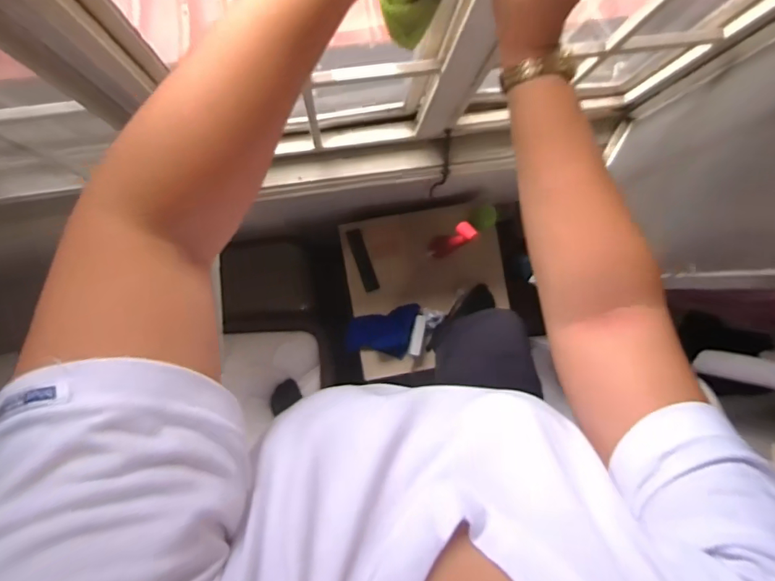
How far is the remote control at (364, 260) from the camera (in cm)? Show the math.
Edge pixels: (352, 229), (372, 291)
True size parallel to the image plane ≈ 16.9 cm
Size in the image = sqrt((372 - 352)^2 + (291 - 229)^2) = 65 px
Focal length ≈ 490 px
Depth = focal length * true size / size in the image = 490 * 16.9 / 65 = 127.4 cm
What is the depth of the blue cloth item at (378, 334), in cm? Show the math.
Edge pixels: (346, 331), (412, 331)
True size parallel to the image plane ≈ 17.1 cm
Size in the image = 412 - 346 = 66 px
Depth = focal length * true size / size in the image = 490 * 17.1 / 66 = 127.0 cm
